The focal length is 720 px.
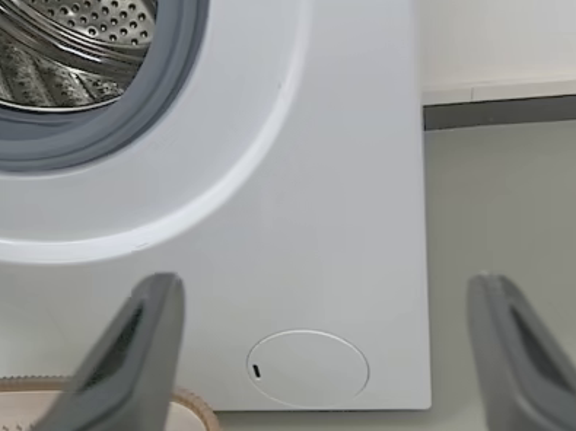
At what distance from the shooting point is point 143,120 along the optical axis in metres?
0.537

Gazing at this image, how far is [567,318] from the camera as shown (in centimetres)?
78.2

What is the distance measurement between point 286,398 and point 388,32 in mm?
373

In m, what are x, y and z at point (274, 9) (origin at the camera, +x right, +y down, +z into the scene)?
(-0.009, -0.133, 0.475)

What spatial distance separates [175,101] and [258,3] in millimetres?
98

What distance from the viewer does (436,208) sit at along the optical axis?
0.982 m

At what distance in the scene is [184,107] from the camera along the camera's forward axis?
527 millimetres

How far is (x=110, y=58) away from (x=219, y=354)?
16.83 inches

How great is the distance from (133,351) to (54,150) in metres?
0.502

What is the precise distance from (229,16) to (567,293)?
53.4cm

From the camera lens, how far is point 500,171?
3.394ft

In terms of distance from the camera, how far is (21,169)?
577mm

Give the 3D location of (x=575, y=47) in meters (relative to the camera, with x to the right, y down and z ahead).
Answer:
(0.416, -0.246, 1.050)

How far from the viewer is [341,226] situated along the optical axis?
0.549 m

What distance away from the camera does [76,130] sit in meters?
0.551

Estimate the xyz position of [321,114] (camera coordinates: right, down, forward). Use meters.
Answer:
(0.022, -0.069, 0.495)

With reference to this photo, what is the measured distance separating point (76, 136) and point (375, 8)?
0.810 feet

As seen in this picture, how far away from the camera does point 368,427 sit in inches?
27.70
